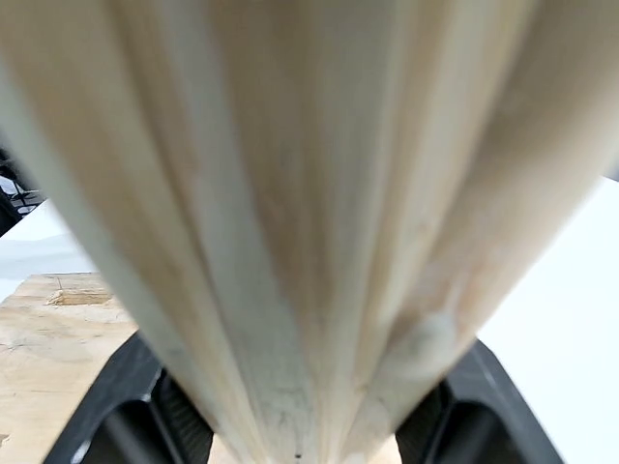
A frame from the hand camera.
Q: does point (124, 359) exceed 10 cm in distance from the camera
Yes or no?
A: no
